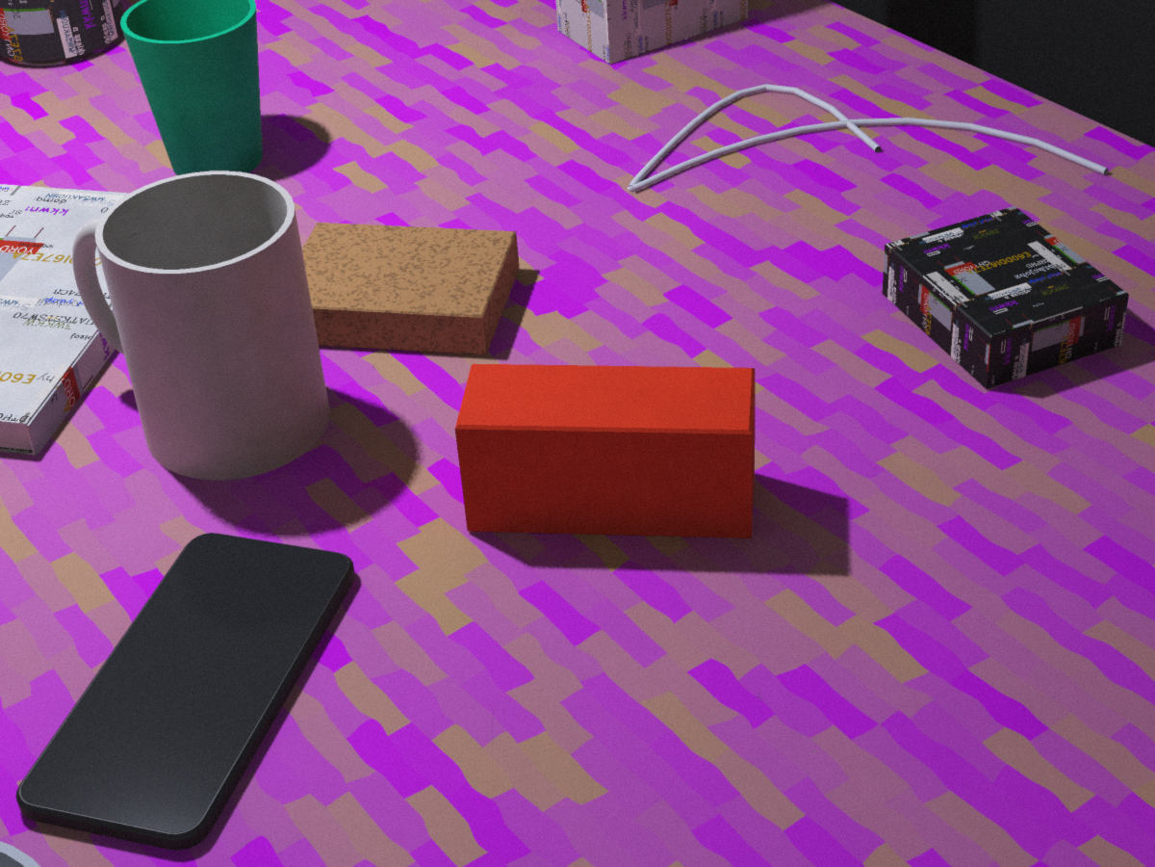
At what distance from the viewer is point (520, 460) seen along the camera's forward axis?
28.65 inches

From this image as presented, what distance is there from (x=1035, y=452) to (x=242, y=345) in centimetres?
33.6

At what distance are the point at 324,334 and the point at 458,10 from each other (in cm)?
37.4

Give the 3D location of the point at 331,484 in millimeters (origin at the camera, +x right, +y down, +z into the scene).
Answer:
(-106, 22, 785)

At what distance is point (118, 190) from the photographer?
1001 mm

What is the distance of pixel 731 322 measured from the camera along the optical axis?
0.87 metres

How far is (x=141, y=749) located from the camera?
65.6 centimetres

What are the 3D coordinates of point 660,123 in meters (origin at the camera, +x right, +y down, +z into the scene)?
(0.047, -0.174, 1.027)

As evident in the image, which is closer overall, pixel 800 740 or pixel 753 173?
pixel 800 740

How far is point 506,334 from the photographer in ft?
2.85

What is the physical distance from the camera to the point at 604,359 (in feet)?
2.78

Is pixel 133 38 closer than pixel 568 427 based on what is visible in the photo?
No

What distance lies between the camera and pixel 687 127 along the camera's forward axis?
101.3 centimetres

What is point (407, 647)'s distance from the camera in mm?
702

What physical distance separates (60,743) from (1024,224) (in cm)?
49.4

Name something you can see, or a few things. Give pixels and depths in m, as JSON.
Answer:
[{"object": "mug", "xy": [212, 324], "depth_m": 0.744}, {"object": "cup", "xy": [200, 80], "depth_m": 0.956}]

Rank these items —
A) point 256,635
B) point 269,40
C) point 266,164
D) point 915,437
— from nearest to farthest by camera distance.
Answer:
point 256,635 < point 915,437 < point 266,164 < point 269,40

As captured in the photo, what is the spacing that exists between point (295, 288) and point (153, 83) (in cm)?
25.6
